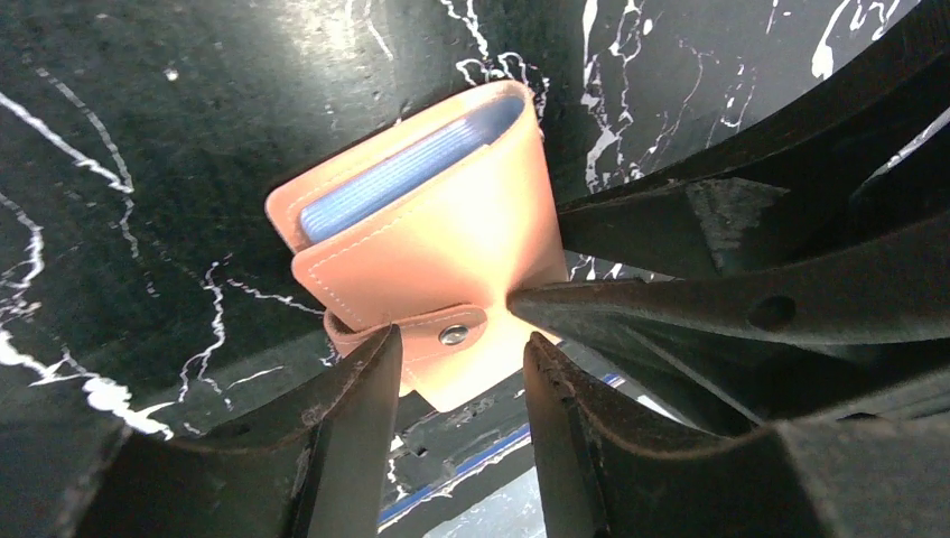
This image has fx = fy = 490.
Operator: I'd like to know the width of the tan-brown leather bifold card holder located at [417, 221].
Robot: 7.7 centimetres
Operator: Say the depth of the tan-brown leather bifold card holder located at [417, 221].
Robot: 12.4 centimetres
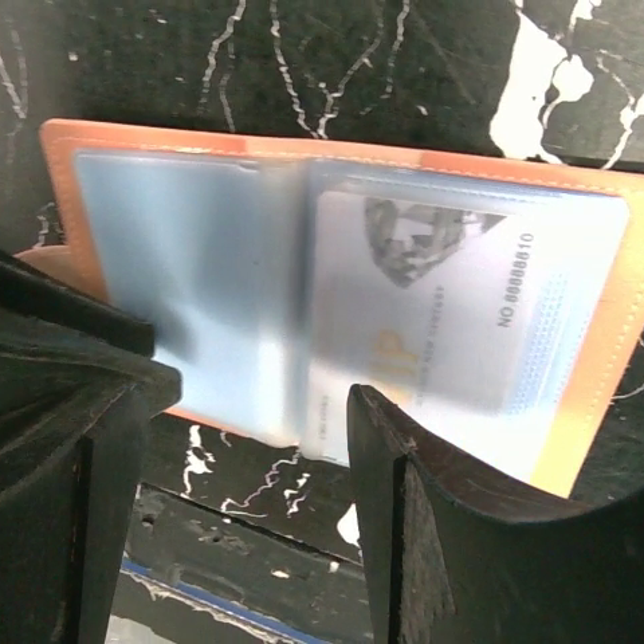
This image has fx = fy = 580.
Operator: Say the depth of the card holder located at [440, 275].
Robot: 14.0 centimetres
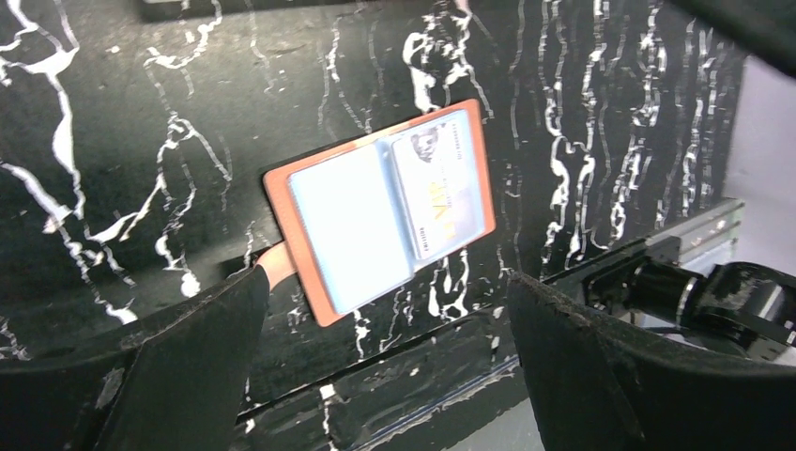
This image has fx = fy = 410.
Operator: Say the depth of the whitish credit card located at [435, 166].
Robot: 27.3 centimetres
